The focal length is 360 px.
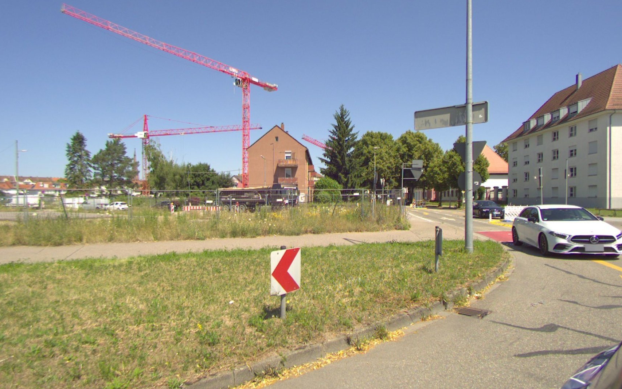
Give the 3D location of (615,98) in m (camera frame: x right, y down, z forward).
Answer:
(36.65, -11.14, 45.84)

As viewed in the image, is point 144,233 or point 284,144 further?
point 284,144

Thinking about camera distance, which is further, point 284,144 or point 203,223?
point 284,144

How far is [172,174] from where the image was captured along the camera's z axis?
69543 millimetres

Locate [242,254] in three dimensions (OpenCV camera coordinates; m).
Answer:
(-1.78, 1.50, 9.34)

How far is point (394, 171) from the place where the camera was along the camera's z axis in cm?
7658

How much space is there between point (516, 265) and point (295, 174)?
181 ft

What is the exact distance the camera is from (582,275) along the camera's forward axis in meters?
7.57

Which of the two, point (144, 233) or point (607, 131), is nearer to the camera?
point (144, 233)

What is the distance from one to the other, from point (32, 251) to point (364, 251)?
394 inches

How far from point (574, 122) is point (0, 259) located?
2506 inches

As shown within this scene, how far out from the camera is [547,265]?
885 cm

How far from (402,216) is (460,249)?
796 cm

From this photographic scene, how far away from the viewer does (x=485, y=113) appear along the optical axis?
9.85 meters

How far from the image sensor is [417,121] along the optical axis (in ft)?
35.4

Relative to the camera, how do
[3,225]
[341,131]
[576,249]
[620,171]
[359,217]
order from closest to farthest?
[576,249] → [3,225] → [359,217] → [620,171] → [341,131]

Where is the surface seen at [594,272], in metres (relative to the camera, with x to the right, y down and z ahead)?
(5.98, 1.58, 7.98)

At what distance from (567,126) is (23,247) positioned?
6473cm

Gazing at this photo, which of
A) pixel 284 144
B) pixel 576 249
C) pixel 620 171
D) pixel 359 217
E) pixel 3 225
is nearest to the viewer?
pixel 576 249

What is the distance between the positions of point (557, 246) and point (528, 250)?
1125mm

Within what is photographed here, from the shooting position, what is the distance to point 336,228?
53.2ft

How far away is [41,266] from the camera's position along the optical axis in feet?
25.8

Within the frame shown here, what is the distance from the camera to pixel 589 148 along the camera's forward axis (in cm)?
5033
